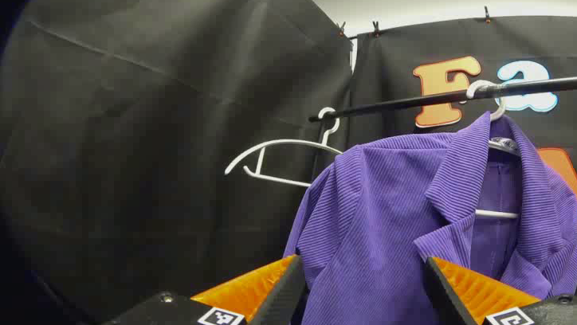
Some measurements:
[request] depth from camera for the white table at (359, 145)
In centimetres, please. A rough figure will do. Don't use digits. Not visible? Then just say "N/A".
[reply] N/A
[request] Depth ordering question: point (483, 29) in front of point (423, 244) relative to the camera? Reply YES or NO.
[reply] NO
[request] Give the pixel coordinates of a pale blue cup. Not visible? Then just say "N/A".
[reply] N/A
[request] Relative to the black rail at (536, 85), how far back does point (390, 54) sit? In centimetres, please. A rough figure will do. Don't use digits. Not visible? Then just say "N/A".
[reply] eighty-one centimetres
